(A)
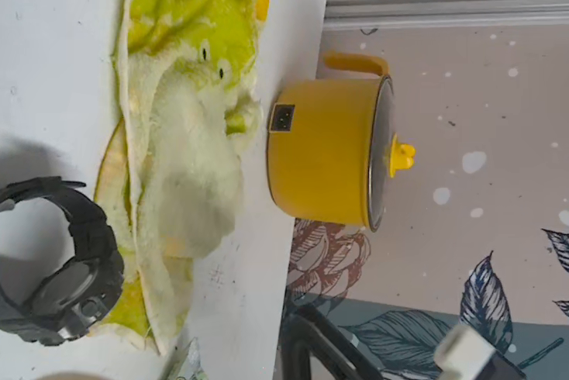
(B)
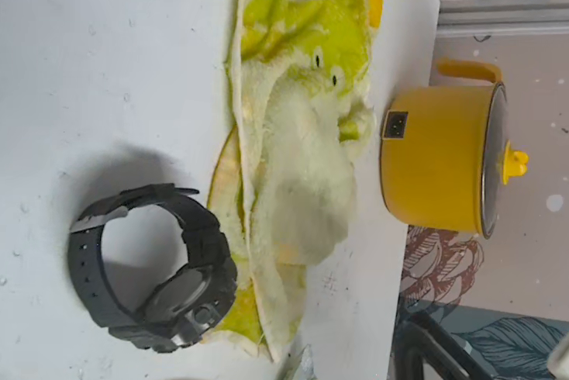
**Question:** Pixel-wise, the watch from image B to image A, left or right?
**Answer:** left

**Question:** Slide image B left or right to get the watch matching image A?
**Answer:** left

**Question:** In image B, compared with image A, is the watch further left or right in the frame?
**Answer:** right

